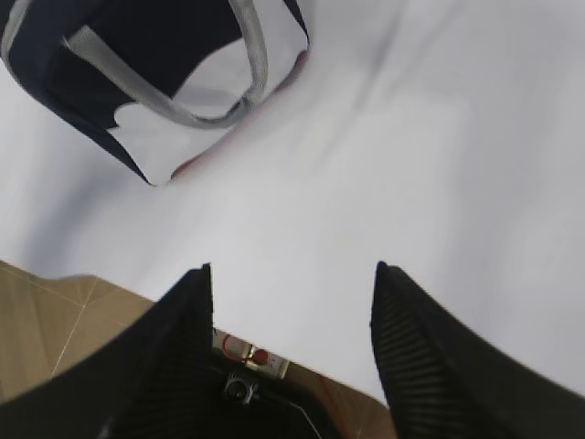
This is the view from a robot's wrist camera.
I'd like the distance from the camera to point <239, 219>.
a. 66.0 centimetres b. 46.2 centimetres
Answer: b
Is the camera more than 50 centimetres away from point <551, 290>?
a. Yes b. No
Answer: b
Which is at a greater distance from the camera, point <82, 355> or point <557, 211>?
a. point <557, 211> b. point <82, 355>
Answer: b
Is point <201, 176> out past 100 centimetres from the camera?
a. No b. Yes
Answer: a
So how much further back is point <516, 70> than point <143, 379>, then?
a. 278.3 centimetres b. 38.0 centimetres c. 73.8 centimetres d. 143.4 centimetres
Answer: b
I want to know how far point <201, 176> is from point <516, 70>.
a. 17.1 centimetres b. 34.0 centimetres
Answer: b
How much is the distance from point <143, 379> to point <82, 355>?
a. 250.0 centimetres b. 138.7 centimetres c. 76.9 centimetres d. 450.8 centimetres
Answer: b
